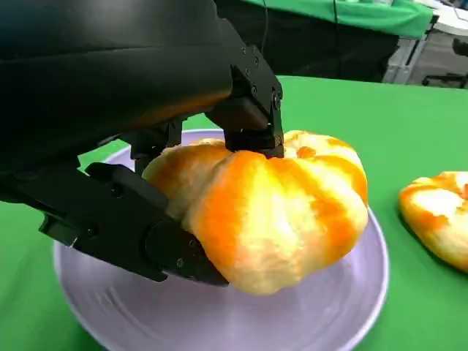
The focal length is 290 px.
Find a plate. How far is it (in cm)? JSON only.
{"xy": [307, 322], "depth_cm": 15.0}
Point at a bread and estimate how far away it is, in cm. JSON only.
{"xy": [281, 212], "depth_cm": 10.7}
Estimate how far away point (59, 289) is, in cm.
15.5
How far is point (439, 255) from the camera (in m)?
0.192
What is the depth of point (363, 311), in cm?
14.8
